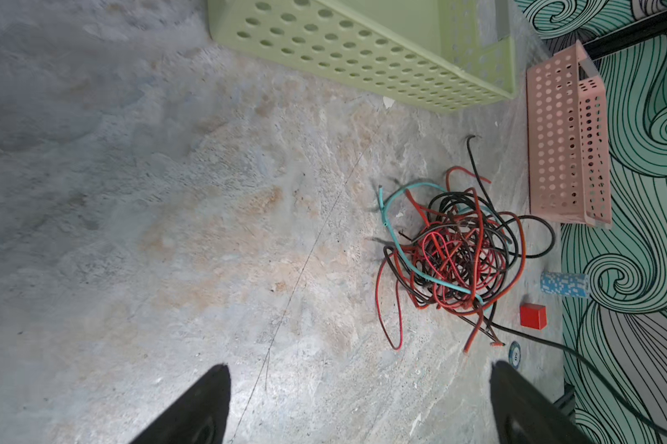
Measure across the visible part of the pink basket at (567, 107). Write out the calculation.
True size ≈ 28.1 cm
Edges: (566, 48), (571, 222)
Size in pixels = √((571 − 566)² + (222 − 48)²) = 174 px
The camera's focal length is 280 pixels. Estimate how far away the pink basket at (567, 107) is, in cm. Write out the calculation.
Distance = focal length × true size / size in pixels = 280 × 28.1 / 174 = 45.2 cm
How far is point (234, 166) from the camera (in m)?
0.19
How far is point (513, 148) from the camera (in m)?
0.48
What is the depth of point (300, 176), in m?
0.22
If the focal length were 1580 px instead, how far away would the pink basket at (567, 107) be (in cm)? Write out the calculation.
Distance = focal length × true size / size in pixels = 1580 × 28.1 / 174 = 255.2 cm
